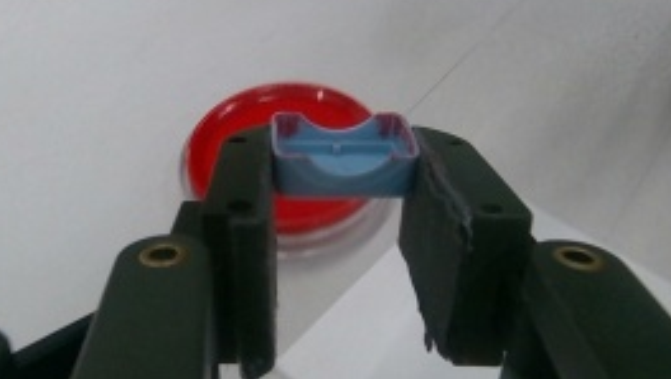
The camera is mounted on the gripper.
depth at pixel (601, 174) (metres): 0.22
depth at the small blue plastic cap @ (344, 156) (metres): 0.11
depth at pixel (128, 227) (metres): 0.20
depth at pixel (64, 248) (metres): 0.19
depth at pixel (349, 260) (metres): 0.19
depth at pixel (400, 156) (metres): 0.11
